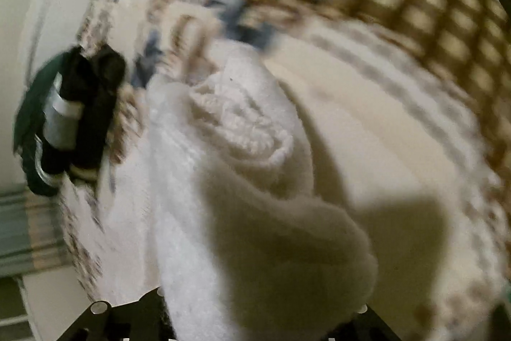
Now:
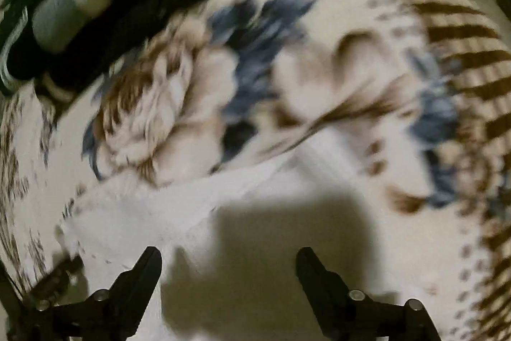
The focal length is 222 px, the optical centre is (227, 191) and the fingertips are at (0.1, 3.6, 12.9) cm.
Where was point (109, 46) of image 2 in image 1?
[98, 130]
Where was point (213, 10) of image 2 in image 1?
[129, 74]
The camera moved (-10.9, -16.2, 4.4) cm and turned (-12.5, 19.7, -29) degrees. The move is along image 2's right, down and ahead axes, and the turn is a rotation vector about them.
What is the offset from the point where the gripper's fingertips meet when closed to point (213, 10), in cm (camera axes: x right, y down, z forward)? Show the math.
Same point in image 1: (129, 74)
Lens distortion: too large to triangulate
Depth by eye: about 16.1 cm
Right of the camera: about -1.4 cm
Down from the camera: about -17.5 cm
Offset = (right, down, depth) - fingertips = (-1.4, -17.5, 16.1) - (0.1, 3.6, 12.9) = (-1.5, -21.1, 3.2) cm
Is that point where the fingertips would close? no
